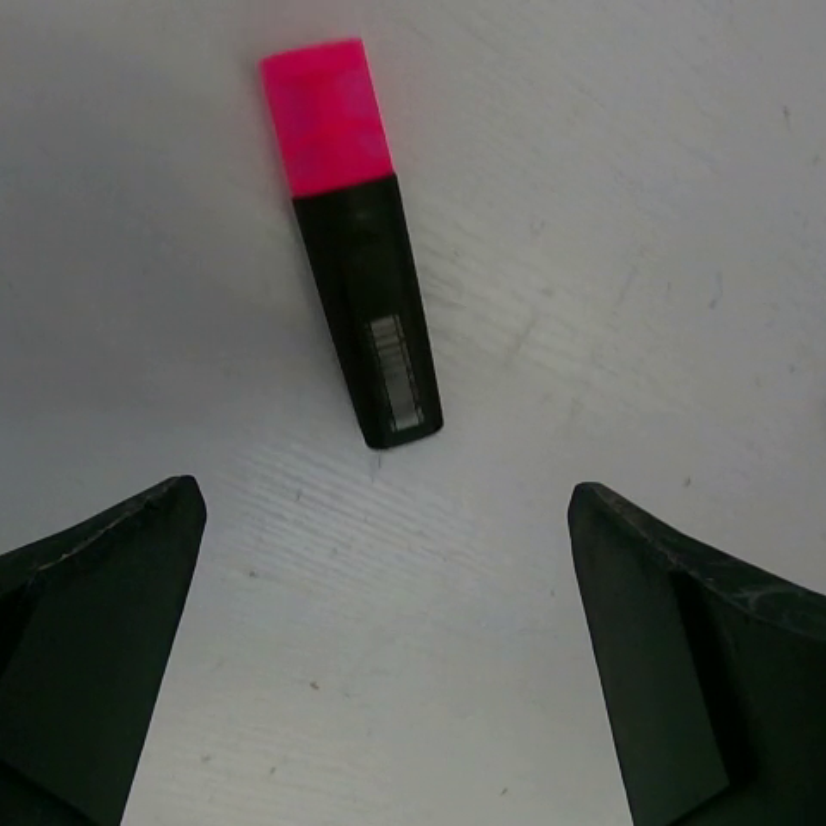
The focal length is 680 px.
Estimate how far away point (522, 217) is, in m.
0.195
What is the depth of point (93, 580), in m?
0.102
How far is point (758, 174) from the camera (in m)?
0.210
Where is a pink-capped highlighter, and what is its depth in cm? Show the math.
Pixel: (322, 102)
Opposite edges: (308, 48), (408, 442)
Size in the image = sqrt((408 - 308)**2 + (442 - 48)**2) = 406 px
Actual size ~ 10.3 cm
Depth = focal length * actual size / size in the image = 680 * 10.3 / 406 = 17.3 cm
